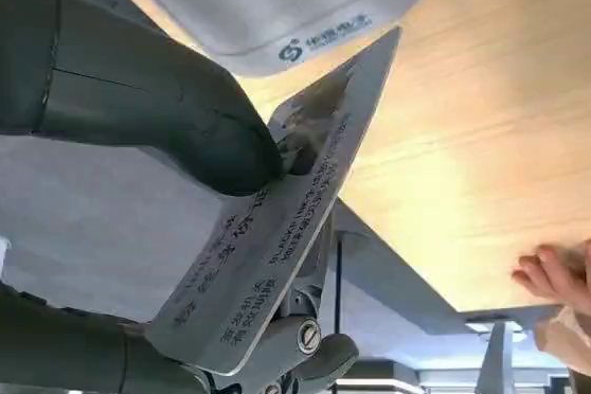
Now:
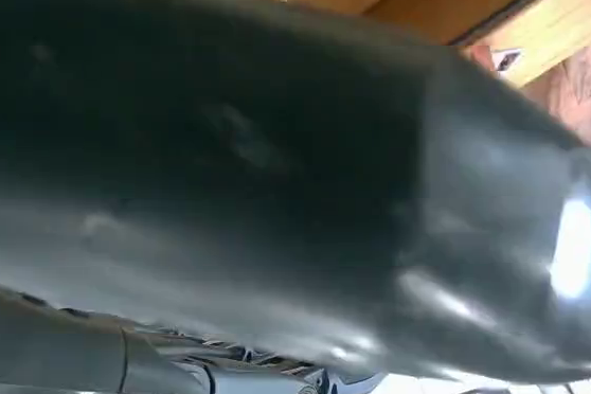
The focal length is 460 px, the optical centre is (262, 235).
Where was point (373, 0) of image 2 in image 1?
out of view
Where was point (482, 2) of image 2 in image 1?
out of view
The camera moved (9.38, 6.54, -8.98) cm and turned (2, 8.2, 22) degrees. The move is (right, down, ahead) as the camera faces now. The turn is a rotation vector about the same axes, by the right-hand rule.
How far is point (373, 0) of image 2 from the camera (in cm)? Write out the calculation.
In image 1: out of view, so can't triangulate
Estimated depth: about 26.1 cm
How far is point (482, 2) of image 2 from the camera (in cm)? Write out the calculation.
In image 1: out of view, so can't triangulate
Estimated depth: about 22.3 cm
